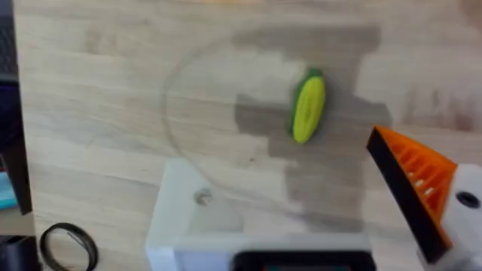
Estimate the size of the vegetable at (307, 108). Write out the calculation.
Real size ≈ 10.2 cm
Edges: (302, 144), (314, 68)
Size in pixels = √((314 − 302)² + (144 − 68)²) = 77 px
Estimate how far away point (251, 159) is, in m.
0.379
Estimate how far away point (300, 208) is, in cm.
37.2
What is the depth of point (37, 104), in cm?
44.5
